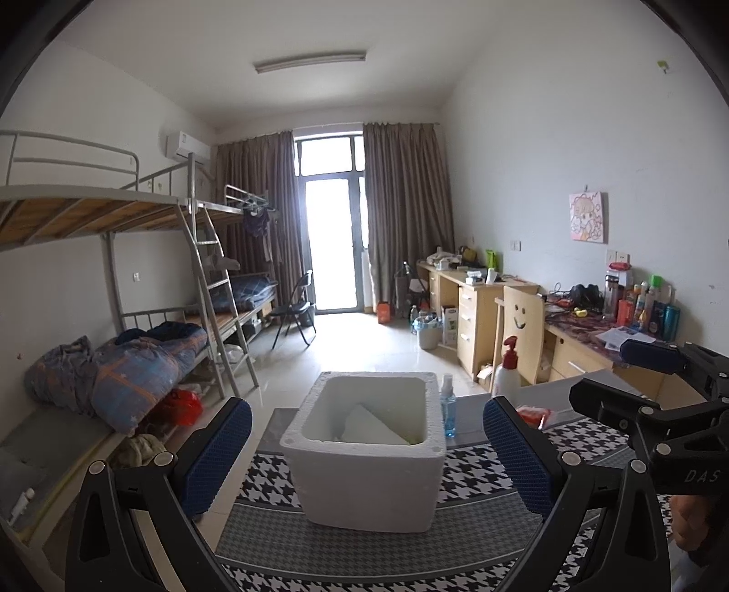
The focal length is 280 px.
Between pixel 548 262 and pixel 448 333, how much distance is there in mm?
1218

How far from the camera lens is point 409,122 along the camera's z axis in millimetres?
3260

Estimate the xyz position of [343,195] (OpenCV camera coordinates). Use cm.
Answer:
(-32.7, -169.5, 366.0)

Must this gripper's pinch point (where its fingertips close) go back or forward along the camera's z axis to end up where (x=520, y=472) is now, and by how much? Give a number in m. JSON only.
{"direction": "back", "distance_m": 0.056}

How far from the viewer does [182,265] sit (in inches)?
111.71

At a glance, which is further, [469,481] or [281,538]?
[469,481]

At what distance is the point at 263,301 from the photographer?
3174 mm

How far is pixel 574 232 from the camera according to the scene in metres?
1.337

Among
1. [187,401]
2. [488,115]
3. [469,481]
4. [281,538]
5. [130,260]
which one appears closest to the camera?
[281,538]

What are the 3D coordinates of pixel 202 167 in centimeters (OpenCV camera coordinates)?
(-224.7, -205.4, 296.7)

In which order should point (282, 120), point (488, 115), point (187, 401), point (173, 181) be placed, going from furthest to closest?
point (282, 120)
point (173, 181)
point (488, 115)
point (187, 401)

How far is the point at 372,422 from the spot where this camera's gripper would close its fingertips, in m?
0.277

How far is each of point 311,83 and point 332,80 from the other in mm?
253

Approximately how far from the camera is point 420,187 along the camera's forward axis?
11.527 feet

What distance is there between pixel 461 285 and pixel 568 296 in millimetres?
906

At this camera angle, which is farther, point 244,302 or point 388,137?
point 388,137

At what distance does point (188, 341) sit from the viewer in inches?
59.50

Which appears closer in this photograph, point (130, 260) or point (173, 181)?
point (130, 260)

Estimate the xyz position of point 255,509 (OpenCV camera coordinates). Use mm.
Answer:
(-164, 285, 320)

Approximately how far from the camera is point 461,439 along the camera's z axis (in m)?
0.459

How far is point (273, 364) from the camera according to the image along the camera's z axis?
252.4 centimetres

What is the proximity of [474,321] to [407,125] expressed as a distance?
120.26 inches

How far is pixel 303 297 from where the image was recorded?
11.102ft

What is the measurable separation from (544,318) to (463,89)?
301.0cm

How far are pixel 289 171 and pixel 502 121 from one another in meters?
2.725

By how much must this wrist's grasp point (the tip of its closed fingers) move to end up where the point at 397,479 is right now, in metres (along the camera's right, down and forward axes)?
(0.032, 0.131, 0.120)

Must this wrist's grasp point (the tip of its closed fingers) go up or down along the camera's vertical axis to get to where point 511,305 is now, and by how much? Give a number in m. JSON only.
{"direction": "up", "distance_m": 0.091}
